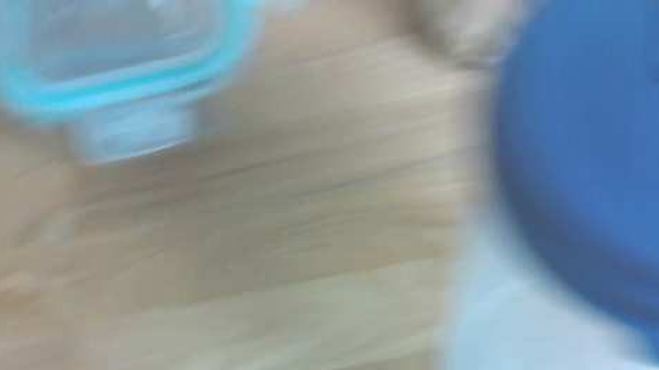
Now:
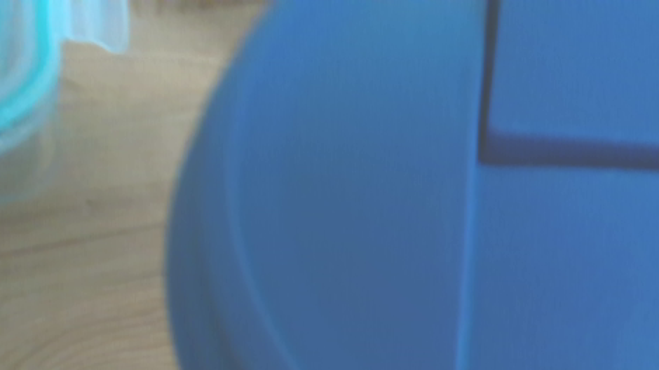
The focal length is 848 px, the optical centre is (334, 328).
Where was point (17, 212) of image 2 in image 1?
[202, 144]
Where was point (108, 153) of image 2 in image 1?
[268, 97]
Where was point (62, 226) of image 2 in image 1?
[237, 156]
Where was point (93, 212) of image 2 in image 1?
[260, 144]
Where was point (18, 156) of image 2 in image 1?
[201, 99]
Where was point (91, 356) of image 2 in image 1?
[270, 256]
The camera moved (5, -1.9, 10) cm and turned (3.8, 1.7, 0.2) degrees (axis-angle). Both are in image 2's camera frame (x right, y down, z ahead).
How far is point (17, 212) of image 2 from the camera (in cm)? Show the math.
Same point in image 1: (202, 144)
Lens distortion: small
With the camera's turn undone = (202, 144) rotated by (-3.8, -1.7, -0.2) degrees = (177, 202)
Parallax in x = 177 - 17 = 160 px
Pixels from centre = 177 - 334 = -157 px
Depth = (focal length * move right - pixels from centre * move ahead) / parallax = (848 * 5 - (-157) * 10) / 160 = (4240 - (-1570)) / 160 = 5810 / 160 = 36.3 cm
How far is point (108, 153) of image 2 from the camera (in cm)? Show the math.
Same point in image 1: (268, 97)
Lens distortion: small
With the camera's turn undone = (268, 97) rotated by (-3.8, -1.7, -0.2) degrees = (243, 156)
Parallax in x = 243 - 108 = 135 px
Pixels from centre = 243 - 334 = -91 px
Depth = (focal length * move right - pixels from centre * move ahead) / parallax = (848 * 5 - (-91) * 10) / 135 = (4240 - (-910)) / 135 = 5150 / 135 = 38.1 cm
